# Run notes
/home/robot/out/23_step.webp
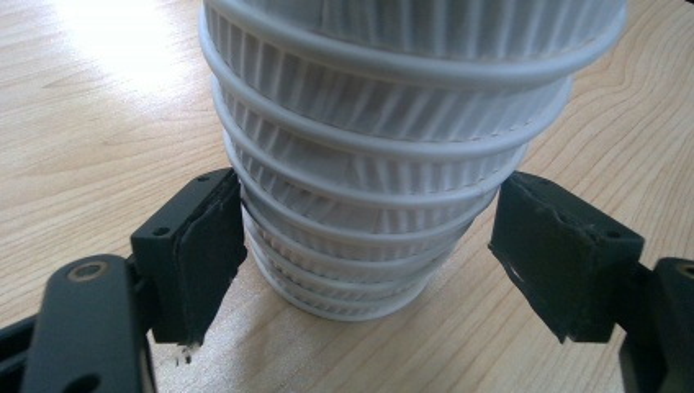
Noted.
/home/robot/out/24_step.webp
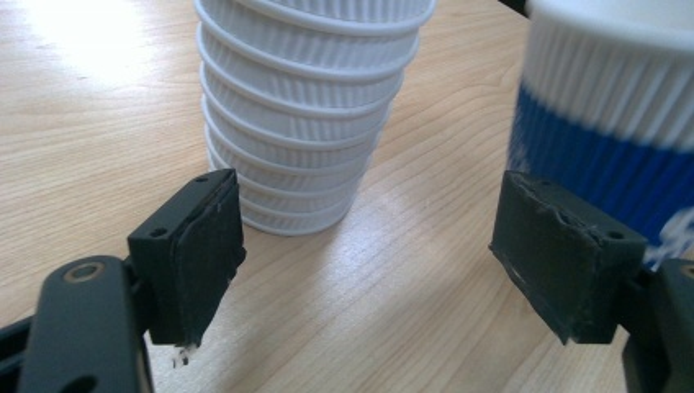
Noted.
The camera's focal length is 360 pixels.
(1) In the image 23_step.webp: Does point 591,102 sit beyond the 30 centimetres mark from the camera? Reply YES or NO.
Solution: NO
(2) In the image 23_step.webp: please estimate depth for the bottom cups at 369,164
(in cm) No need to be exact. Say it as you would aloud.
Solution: Six centimetres
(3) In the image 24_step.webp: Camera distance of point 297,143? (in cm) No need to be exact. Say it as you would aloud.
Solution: Twelve centimetres
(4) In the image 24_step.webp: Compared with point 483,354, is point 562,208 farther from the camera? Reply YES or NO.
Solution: NO
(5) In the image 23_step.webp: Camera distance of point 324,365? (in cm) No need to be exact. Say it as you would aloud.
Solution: Twelve centimetres
